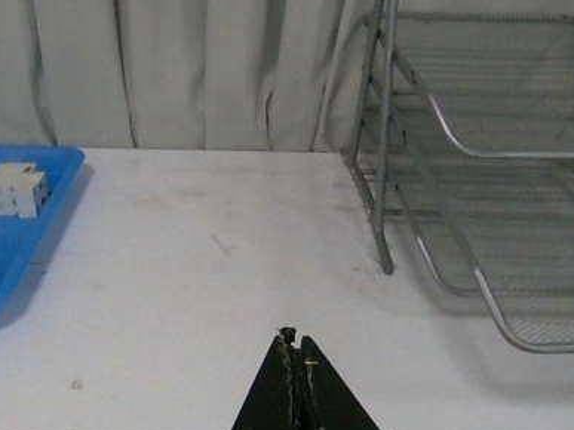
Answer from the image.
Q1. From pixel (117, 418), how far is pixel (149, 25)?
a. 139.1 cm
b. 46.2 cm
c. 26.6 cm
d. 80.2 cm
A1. b. 46.2 cm

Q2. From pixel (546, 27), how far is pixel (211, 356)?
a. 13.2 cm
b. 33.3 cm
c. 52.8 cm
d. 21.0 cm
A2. c. 52.8 cm

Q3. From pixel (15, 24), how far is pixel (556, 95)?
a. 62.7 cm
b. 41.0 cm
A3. a. 62.7 cm

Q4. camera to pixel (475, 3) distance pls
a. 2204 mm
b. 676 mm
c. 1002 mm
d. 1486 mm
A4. b. 676 mm

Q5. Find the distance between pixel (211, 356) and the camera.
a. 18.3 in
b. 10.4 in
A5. a. 18.3 in

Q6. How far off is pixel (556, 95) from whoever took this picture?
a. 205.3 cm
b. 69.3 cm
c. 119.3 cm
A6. b. 69.3 cm

